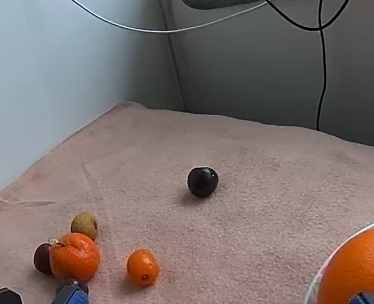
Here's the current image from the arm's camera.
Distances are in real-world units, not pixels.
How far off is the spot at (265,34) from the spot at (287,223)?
31.0 cm
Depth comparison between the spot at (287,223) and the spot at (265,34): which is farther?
The spot at (265,34)
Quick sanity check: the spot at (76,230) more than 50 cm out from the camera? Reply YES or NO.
NO
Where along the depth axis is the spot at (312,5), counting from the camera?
41.1 cm
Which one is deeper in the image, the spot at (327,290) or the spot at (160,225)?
The spot at (160,225)
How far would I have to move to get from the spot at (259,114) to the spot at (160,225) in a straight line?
31.7 cm
